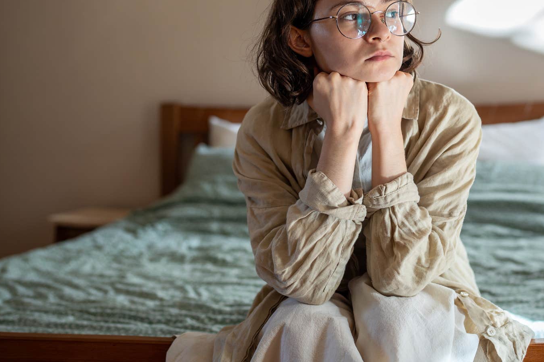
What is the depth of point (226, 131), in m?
2.875
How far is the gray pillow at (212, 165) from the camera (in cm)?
271.5
